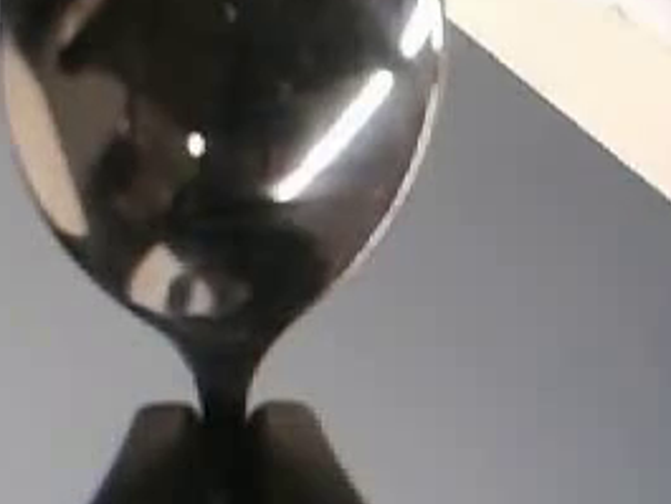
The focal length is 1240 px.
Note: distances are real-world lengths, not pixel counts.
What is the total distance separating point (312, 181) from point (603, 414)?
0.624 m

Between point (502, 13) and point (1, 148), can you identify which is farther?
point (1, 148)

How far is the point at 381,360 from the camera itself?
67.5cm

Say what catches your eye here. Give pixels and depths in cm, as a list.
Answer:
- spoon (219,102): 10.3 cm

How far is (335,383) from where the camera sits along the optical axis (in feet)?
2.193

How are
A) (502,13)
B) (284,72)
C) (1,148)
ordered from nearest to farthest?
(284,72)
(502,13)
(1,148)

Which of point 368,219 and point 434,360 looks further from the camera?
point 434,360

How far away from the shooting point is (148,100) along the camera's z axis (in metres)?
0.103

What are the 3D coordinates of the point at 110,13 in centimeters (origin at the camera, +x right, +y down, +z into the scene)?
(-1.9, -2.0, 10.2)

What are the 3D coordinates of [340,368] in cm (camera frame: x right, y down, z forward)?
(0.2, 6.1, 66.9)

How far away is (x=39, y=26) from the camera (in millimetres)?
104

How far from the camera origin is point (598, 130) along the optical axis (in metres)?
0.400

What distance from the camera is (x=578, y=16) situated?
346 mm

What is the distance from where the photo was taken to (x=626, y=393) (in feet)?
2.321

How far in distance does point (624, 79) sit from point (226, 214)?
0.902ft

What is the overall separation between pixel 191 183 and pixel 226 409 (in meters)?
0.023

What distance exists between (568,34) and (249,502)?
282 mm

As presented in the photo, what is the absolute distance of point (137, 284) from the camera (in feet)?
0.355
